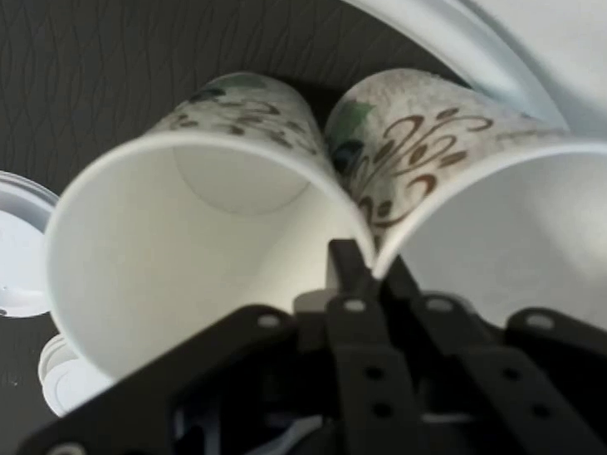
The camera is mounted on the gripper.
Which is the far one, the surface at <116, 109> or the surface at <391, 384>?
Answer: the surface at <116, 109>
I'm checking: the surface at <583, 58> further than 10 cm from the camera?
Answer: yes
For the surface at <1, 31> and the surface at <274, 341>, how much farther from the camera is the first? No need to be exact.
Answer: 12 cm
